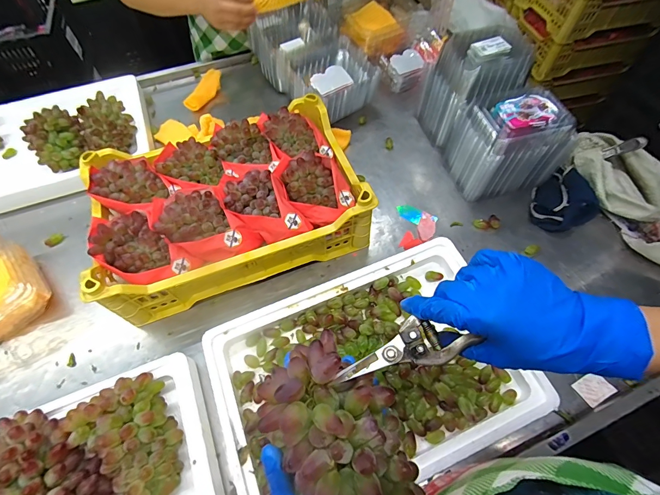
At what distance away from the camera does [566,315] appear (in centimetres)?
22.3

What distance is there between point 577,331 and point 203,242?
480mm

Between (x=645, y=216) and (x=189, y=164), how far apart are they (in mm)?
833

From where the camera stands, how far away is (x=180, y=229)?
536mm

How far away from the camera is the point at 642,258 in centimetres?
60.6

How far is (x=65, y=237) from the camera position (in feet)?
2.193

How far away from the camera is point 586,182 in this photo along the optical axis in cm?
67.4

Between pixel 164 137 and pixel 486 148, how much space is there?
0.711 m

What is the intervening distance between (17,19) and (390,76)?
6.609 feet

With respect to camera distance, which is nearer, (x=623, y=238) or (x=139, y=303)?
(x=139, y=303)

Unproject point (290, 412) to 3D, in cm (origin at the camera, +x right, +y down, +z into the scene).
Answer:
(-2.8, 11.5, 23.2)

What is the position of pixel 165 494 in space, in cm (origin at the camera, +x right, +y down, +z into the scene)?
(-20.5, 30.9, 41.6)

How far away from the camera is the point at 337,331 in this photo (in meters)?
0.535

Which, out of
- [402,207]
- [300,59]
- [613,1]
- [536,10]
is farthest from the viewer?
[536,10]

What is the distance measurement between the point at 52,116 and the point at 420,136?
0.800 m

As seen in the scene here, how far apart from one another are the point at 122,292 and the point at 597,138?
93.2cm

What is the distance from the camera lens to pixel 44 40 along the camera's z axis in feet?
3.685

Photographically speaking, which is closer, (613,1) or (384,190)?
(384,190)

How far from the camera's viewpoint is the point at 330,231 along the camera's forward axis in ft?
1.784

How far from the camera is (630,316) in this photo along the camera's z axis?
0.217 m

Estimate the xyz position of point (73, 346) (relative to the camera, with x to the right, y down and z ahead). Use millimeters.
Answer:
(-436, 169, 565)

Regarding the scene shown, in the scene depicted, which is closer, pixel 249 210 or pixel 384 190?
pixel 249 210

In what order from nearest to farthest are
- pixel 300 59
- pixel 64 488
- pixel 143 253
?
pixel 64 488
pixel 143 253
pixel 300 59
